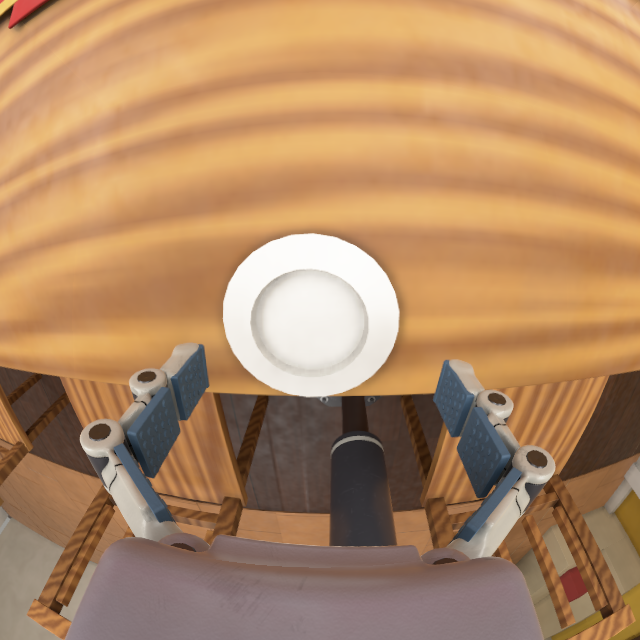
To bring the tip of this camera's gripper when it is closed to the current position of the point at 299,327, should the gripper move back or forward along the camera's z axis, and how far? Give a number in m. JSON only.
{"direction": "forward", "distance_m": 0.047}

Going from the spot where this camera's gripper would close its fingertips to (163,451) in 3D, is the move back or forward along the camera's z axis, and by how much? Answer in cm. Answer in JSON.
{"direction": "back", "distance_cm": 4.2}

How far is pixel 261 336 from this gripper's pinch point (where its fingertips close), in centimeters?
6.4

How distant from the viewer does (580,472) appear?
134.6 centimetres

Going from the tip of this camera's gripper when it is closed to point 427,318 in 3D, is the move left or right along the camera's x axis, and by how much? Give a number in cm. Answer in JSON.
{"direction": "right", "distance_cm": 6.3}

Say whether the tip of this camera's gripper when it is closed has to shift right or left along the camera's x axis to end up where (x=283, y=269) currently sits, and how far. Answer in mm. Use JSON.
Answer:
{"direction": "left", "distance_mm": 21}

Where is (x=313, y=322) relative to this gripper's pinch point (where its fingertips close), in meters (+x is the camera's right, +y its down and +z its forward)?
(-0.005, -0.022, 0.045)

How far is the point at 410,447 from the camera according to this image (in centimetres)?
121.4

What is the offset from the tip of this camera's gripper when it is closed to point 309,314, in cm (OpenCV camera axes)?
(-0.7, -2.7, 4.3)

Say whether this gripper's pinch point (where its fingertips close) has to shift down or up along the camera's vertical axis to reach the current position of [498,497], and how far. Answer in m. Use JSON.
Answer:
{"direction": "down", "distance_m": 0.023}

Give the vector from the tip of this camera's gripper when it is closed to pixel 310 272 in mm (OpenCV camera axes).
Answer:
(-7, -50, 33)

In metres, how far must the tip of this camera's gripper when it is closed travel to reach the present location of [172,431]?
0.068

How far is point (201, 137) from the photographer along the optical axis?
5.69 inches

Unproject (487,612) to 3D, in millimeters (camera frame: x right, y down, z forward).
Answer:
(25, 44, 28)

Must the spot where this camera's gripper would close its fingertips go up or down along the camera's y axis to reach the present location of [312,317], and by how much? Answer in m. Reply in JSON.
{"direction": "up", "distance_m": 0.025}

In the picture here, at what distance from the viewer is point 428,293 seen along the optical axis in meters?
0.175

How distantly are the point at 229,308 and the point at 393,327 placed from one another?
3.78 inches

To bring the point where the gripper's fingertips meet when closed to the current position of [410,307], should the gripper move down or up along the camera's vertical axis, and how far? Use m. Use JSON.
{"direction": "up", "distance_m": 0.031}

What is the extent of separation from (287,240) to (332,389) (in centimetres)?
9.7

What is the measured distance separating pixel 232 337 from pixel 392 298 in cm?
9.7
